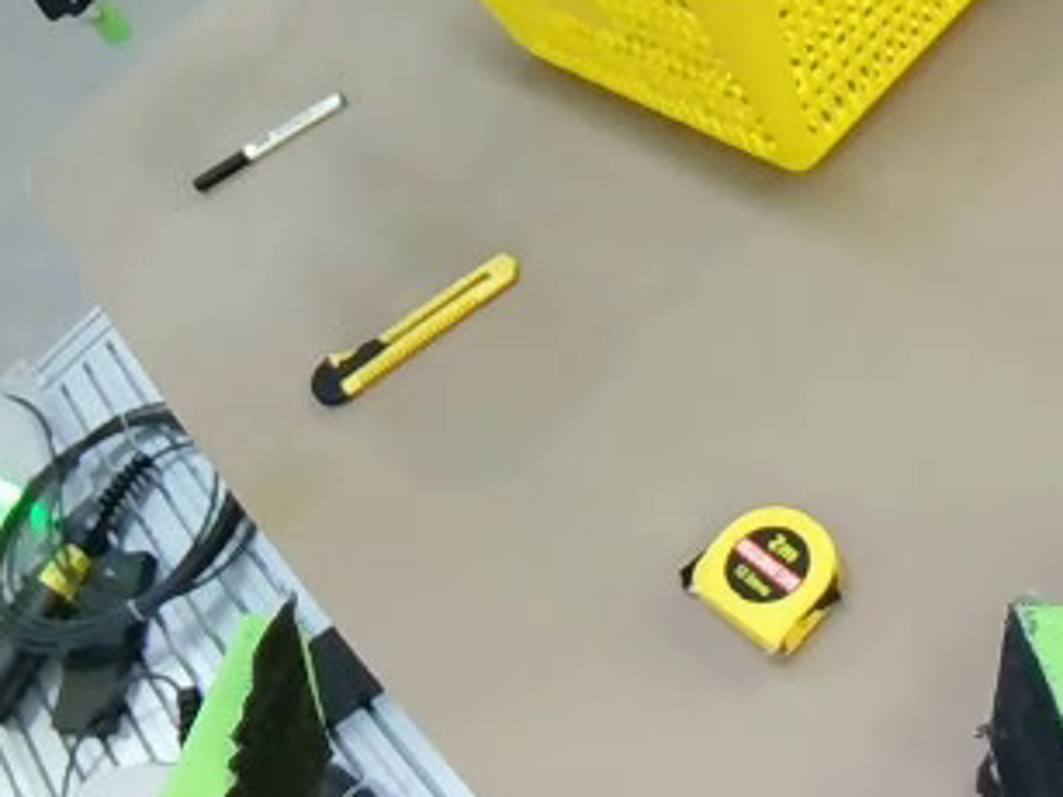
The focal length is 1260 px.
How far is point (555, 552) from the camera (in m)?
0.608
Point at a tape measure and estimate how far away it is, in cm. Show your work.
Pixel: (766, 573)
Edges: (729, 619), (820, 529)
Size in pixels = sqrt((820 - 729)^2 + (619 - 529)^2) = 128 px
Actual size ≈ 5.6 cm
Distance from the camera = focal length * actual size / size in pixels = 1260 * 5.6 / 128 = 55.1 cm
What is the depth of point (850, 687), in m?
0.509
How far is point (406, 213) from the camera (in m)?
0.824
